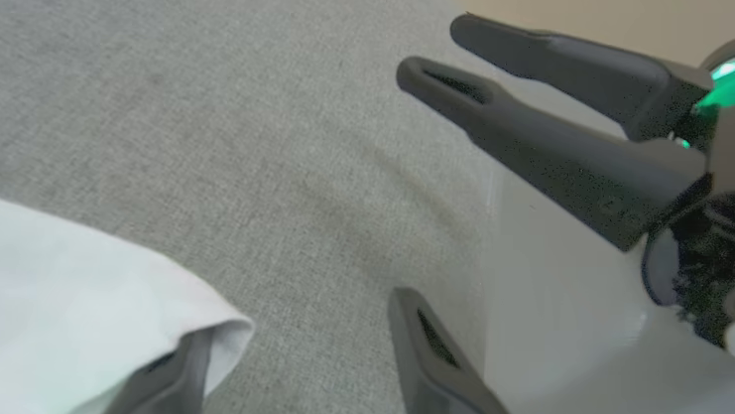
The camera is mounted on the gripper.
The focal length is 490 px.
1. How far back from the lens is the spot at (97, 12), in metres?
0.193 m.
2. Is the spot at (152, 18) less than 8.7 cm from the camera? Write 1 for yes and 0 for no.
0
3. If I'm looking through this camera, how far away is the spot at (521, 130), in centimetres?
12.5 cm.
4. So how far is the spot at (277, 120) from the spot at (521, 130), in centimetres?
10.7 cm.
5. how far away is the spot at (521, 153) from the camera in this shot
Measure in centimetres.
12.7 cm.
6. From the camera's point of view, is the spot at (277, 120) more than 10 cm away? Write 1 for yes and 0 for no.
1
